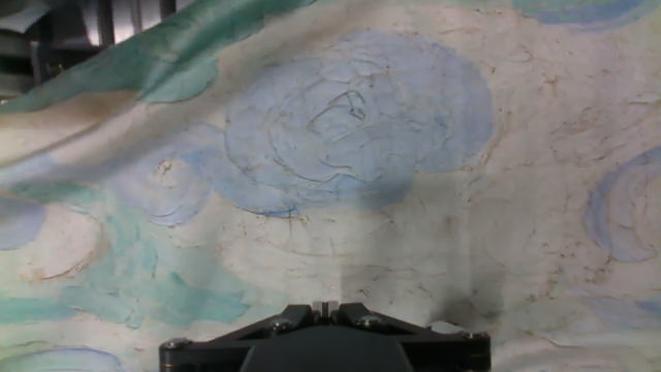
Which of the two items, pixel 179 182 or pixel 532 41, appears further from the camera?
pixel 179 182

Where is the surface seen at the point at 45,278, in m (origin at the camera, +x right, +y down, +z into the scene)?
(-0.182, 0.061, 0.297)

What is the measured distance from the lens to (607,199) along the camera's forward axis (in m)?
0.254

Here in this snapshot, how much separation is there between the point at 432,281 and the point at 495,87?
4.49 inches

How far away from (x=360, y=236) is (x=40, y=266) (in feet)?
0.669

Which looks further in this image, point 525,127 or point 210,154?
point 210,154

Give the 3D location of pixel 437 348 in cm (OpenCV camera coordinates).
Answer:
(2.6, 4.1, 11.6)

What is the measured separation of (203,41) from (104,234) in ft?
0.437

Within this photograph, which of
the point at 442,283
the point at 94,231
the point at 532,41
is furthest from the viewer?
the point at 94,231

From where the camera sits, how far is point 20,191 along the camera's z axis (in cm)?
28.0

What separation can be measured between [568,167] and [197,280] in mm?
223

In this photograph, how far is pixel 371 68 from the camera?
0.852ft

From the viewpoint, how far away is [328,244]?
0.274 m

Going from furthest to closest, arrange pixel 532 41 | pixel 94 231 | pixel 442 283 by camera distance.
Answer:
1. pixel 94 231
2. pixel 442 283
3. pixel 532 41

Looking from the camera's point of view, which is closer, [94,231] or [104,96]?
[104,96]

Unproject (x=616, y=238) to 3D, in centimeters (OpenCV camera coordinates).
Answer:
(15.4, 3.1, 25.5)

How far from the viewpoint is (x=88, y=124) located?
269 mm

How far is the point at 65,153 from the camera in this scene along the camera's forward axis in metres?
0.267

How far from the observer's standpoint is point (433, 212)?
0.869 feet

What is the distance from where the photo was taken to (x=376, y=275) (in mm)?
273

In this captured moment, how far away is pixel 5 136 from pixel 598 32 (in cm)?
34.5

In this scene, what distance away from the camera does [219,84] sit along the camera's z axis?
0.261 meters

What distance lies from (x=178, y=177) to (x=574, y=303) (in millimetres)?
239
